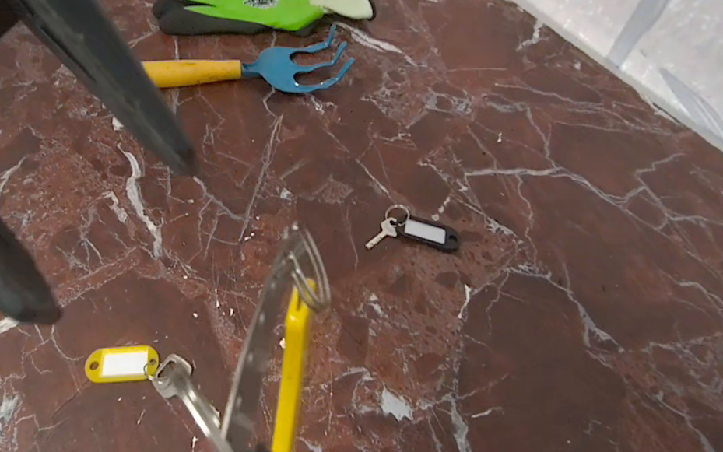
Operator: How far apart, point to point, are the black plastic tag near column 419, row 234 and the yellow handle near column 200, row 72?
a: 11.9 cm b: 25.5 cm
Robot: b
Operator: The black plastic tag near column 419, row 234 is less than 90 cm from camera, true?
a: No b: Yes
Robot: b
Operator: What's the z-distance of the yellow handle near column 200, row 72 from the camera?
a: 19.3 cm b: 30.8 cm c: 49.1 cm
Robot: c
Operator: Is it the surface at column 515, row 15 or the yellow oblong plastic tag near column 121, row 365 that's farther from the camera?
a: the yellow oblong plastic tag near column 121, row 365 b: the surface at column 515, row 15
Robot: b
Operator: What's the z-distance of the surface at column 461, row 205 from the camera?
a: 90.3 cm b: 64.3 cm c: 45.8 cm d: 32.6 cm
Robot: c
